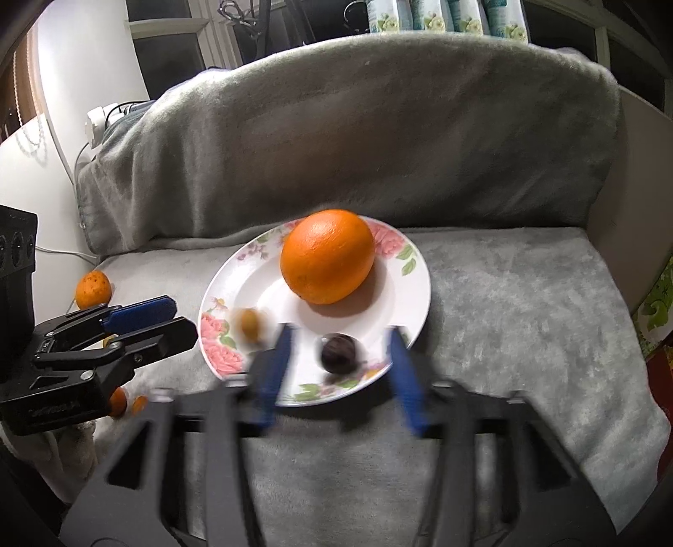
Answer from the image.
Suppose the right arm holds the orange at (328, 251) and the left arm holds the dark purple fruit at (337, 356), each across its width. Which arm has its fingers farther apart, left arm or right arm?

right arm

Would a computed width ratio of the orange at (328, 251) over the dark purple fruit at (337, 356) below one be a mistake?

yes

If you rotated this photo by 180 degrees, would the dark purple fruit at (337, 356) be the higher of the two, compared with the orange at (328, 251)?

yes

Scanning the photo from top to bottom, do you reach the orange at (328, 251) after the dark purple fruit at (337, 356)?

no

